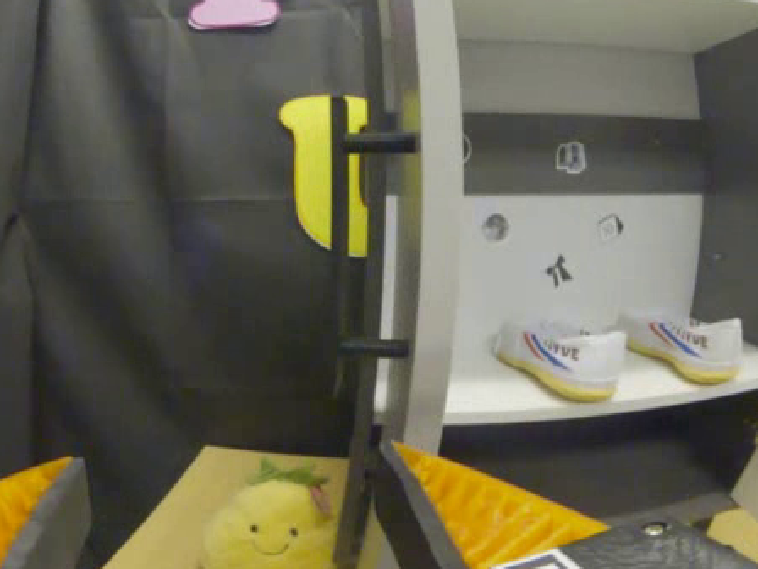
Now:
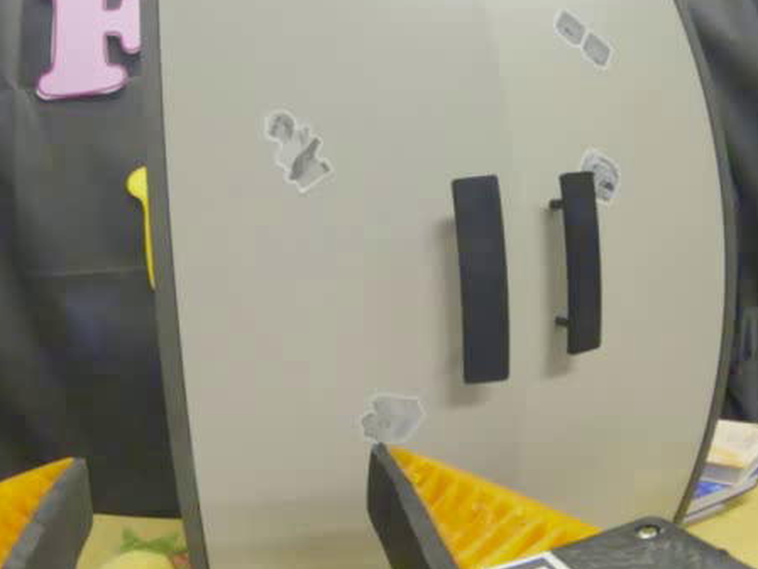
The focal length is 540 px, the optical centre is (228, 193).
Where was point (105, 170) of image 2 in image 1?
[256, 100]
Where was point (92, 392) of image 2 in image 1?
[222, 324]
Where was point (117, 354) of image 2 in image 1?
[253, 288]
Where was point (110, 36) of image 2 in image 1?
out of view
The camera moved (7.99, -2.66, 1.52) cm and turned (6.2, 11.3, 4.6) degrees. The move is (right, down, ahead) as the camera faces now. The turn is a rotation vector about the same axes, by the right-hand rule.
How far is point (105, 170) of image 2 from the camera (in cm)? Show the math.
Match in image 1: (256, 100)
Lens distortion: too large to triangulate
Depth by eye ~ 102.4 cm
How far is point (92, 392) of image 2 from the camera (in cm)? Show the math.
Match in image 1: (222, 324)
Lens distortion: too large to triangulate
Depth by eye ~ 94.5 cm
